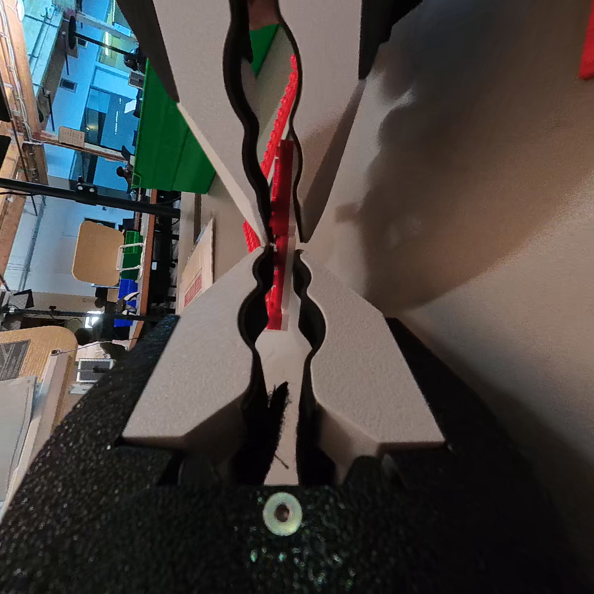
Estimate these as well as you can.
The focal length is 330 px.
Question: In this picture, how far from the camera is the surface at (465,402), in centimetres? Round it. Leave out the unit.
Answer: 7

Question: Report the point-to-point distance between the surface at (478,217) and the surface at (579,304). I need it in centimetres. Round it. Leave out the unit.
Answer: 4

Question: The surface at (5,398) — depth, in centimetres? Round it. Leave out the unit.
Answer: 35

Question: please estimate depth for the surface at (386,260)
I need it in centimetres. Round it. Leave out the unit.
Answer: 14

